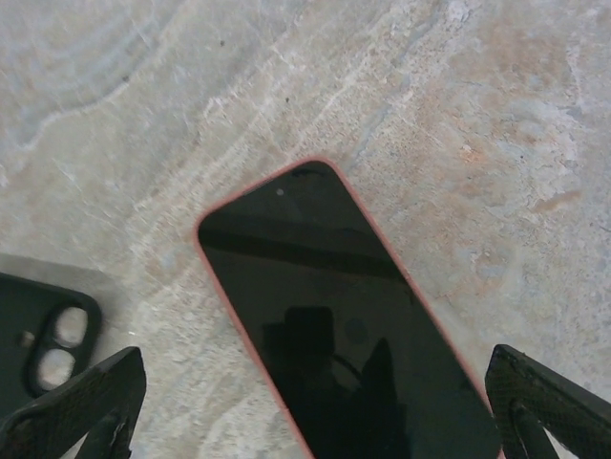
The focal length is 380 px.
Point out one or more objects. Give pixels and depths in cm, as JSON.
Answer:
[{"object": "salmon-pink phone case", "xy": [348, 326], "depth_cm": 15.4}]

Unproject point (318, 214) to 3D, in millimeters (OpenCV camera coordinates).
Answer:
(4, -7, 167)

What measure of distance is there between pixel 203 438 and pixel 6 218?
13.6 centimetres

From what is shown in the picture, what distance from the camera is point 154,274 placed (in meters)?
0.168

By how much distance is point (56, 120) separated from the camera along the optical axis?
18.8 centimetres

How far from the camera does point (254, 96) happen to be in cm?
19.6

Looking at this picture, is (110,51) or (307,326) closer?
(307,326)

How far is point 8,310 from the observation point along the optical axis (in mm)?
157

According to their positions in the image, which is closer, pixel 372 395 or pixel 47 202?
pixel 372 395

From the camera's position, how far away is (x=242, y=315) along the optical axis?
15.4 centimetres

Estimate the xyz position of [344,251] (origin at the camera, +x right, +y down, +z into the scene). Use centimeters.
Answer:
(1.5, 0.9, 16.2)

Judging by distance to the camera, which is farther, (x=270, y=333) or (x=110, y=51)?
(x=110, y=51)

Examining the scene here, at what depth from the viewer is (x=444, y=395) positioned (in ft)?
0.484

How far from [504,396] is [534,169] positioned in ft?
0.472

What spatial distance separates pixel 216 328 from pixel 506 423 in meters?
0.116

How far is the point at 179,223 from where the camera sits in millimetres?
175

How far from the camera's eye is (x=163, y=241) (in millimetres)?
173

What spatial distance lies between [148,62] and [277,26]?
74mm
